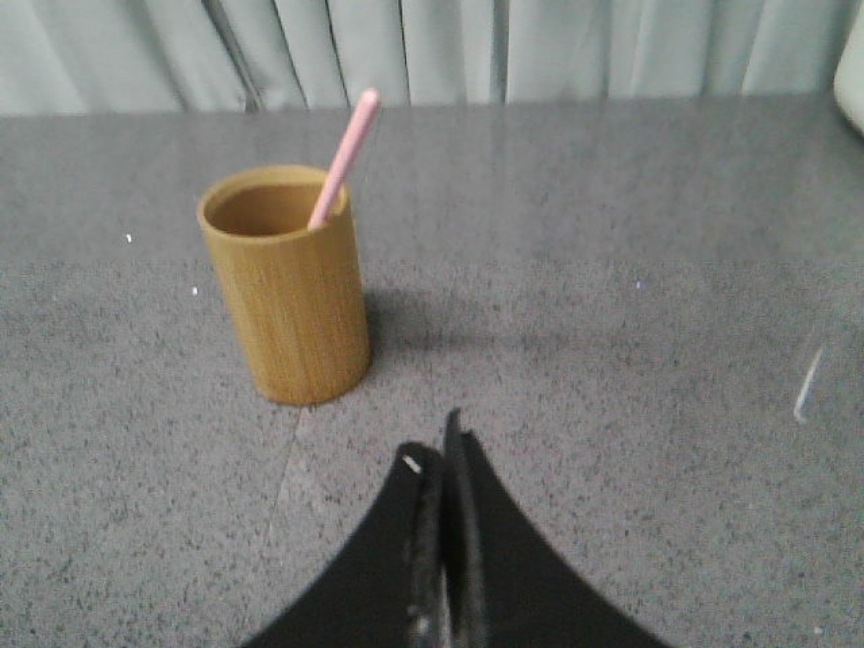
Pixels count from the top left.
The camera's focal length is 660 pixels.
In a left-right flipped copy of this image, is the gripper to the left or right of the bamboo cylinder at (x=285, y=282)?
Left.
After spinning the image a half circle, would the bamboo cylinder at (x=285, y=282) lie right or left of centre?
Right.
